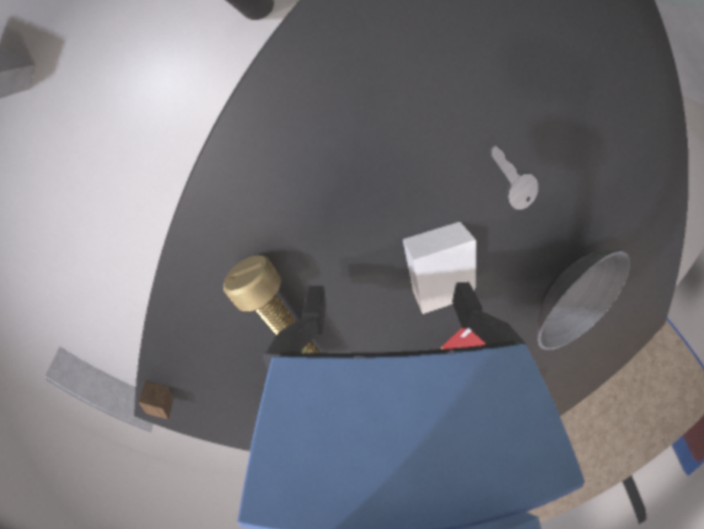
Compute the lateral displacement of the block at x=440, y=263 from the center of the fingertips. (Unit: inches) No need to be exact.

1 inch to the right.

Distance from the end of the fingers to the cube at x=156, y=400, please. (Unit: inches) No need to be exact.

10 inches.

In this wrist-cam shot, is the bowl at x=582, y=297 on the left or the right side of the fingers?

Right.

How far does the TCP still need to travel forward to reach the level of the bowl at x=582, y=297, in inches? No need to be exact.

2 inches.

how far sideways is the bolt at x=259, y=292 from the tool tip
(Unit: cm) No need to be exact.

7 centimeters to the left.

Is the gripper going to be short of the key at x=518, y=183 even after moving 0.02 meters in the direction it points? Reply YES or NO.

YES.

